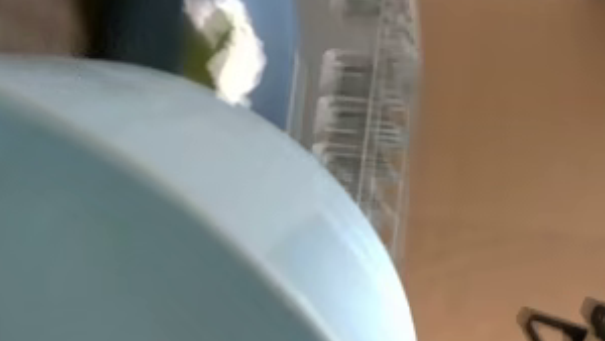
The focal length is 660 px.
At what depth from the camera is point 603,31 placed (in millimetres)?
1053

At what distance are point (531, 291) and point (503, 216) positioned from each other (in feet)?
0.43

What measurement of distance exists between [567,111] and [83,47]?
3.003ft

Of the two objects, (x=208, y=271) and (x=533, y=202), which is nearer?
(x=208, y=271)

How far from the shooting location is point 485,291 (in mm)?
1053

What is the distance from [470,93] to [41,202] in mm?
1030

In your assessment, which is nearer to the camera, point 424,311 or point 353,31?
point 353,31

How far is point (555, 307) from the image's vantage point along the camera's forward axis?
102.6 cm

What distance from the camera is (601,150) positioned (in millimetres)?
1033

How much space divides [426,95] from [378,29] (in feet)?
1.89

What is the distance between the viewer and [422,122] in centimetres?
111.0

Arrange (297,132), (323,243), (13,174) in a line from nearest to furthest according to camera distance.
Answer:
(323,243) < (13,174) < (297,132)

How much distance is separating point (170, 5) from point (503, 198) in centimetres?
86.2

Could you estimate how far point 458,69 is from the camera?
1.10m

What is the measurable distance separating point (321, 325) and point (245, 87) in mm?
345

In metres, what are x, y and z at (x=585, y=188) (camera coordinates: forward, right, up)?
(1.031, 0.471, -0.029)

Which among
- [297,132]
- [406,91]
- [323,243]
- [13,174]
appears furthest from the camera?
[406,91]

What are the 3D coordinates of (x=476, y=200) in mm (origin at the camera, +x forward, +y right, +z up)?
(1073, 294, -50)

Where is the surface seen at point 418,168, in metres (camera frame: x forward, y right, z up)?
(1.103, 0.199, 0.003)

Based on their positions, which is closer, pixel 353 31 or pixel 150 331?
pixel 150 331

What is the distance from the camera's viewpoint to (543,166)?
1.05m

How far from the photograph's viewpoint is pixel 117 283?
14.1 cm

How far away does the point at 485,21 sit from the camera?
1.10 meters
